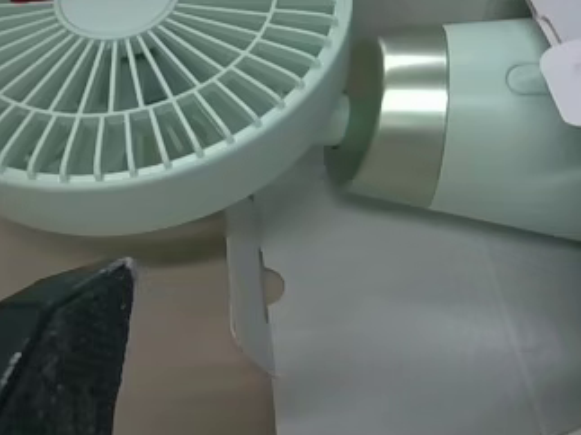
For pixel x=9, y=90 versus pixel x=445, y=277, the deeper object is pixel x=445, y=277.
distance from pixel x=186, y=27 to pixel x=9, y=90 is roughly 54 mm
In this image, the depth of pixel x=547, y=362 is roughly 232 mm.
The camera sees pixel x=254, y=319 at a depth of 237 mm.
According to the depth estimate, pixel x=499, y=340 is 237 mm from the camera.
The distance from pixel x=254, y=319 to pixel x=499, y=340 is 84 mm.
